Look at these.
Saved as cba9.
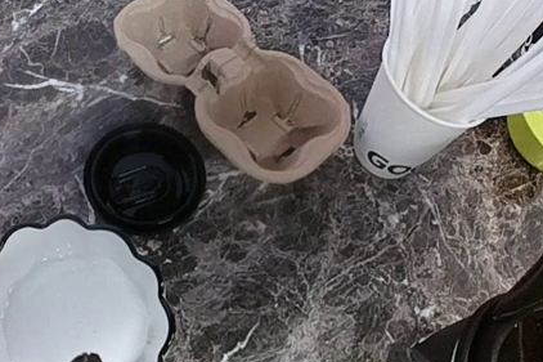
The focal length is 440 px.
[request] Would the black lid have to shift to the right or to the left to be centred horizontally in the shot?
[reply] right
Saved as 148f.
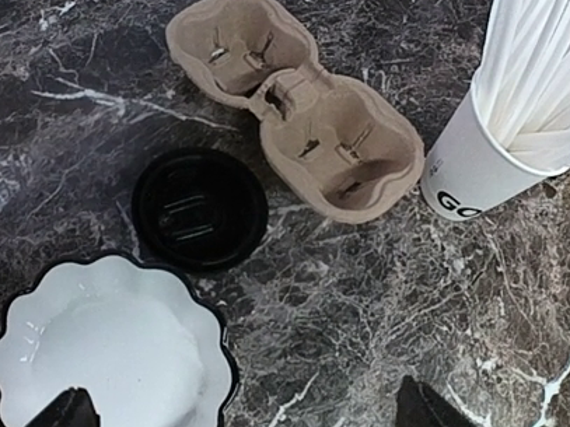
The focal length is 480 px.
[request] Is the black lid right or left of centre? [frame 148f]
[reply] left
